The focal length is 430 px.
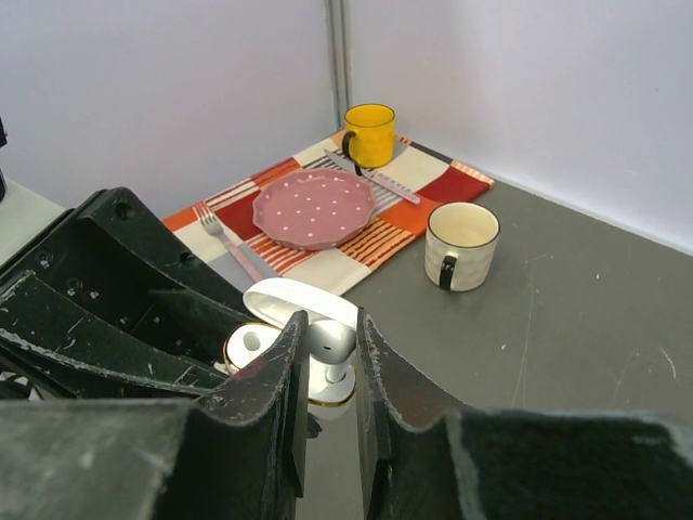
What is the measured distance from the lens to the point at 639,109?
559 mm

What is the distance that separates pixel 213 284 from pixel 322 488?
298mm

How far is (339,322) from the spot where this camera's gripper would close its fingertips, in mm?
7

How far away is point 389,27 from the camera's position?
2.479 ft

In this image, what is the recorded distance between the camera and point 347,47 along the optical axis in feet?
2.754

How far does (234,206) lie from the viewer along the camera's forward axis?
2.323 feet

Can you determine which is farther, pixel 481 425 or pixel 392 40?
pixel 392 40

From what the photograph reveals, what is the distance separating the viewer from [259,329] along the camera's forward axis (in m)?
0.169

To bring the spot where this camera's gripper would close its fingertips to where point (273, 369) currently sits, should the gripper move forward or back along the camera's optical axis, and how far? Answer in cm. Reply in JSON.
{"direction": "back", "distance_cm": 5.7}

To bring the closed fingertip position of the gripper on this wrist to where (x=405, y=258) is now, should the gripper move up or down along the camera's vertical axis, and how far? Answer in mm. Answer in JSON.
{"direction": "up", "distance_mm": 28}

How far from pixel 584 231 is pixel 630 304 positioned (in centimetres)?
14.2

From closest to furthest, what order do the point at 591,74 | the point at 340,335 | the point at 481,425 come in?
the point at 481,425, the point at 340,335, the point at 591,74

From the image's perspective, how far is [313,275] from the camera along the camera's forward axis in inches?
23.31

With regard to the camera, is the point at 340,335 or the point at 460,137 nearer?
the point at 340,335

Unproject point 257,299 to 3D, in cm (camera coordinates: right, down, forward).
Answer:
(-3.5, 1.4, 16.7)

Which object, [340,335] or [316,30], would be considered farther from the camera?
[316,30]

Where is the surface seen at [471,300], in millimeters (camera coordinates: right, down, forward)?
(162, 48, 548)

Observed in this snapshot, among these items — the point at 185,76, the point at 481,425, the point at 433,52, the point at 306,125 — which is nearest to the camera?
the point at 481,425

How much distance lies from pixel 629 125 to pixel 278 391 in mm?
675

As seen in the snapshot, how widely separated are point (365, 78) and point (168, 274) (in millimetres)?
787

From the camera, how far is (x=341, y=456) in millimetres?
419

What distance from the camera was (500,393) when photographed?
1.494 ft

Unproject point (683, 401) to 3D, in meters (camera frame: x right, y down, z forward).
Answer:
(0.352, 0.144, 0.437)

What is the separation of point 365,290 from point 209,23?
46.5 cm

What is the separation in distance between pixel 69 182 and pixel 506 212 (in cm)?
64.5

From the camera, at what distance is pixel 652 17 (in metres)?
0.501

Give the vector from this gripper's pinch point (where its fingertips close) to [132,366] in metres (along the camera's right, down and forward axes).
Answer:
(-0.074, 0.018, 0.005)
